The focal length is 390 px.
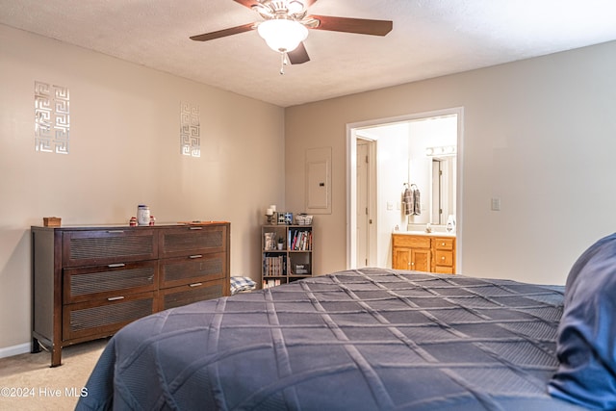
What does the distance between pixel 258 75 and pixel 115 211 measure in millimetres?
1990

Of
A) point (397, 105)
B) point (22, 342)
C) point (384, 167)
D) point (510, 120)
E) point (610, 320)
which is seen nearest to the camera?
point (610, 320)

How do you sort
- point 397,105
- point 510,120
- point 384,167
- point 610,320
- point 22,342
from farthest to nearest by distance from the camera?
point 384,167 > point 397,105 > point 510,120 > point 22,342 > point 610,320

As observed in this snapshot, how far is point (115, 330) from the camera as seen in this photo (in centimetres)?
313

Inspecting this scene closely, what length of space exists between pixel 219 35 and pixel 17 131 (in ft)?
6.14

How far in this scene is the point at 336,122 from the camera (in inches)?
200

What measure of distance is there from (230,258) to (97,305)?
1.63 meters

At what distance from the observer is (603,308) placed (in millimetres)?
1033

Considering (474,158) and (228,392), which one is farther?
(474,158)

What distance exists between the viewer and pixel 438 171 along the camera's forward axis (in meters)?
6.11

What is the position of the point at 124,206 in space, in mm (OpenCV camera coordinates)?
(-1747, 9, 3748)

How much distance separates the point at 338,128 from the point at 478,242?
7.21 ft

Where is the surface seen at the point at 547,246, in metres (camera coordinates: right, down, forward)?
(2.19, 0.38, 3.61)

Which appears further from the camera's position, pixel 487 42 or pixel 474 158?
pixel 474 158

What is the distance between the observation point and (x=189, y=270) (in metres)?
3.67

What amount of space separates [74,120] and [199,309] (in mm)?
2590

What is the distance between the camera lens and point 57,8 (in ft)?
9.05

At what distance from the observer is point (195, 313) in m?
1.64

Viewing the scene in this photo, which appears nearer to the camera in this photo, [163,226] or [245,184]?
[163,226]

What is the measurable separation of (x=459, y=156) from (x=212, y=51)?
2652 mm

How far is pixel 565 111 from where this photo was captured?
3527 millimetres

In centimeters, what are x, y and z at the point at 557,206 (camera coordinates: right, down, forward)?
(226, 1, 355)

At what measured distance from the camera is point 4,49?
3014 millimetres
